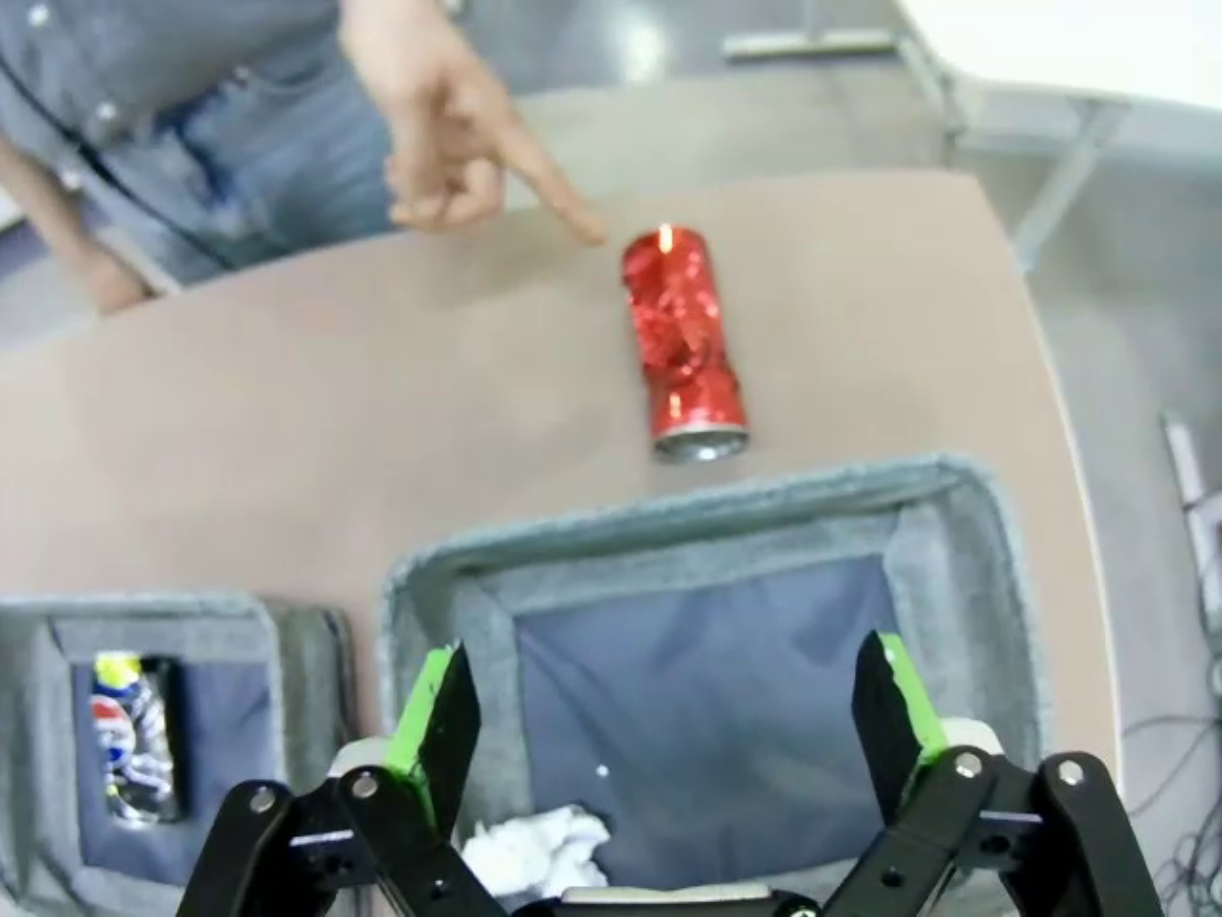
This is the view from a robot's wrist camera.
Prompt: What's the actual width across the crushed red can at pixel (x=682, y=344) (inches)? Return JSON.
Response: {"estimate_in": 1.9}

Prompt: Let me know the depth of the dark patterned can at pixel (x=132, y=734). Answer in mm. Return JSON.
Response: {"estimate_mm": 326}

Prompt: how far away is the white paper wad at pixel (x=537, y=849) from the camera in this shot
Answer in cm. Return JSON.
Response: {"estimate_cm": 30.3}

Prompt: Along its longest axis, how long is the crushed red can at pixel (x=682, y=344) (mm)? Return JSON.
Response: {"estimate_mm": 134}

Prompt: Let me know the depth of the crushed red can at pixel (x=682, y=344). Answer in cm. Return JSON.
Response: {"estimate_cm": 36.1}

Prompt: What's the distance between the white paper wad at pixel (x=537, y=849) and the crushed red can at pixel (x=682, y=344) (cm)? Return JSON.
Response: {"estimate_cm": 26.4}

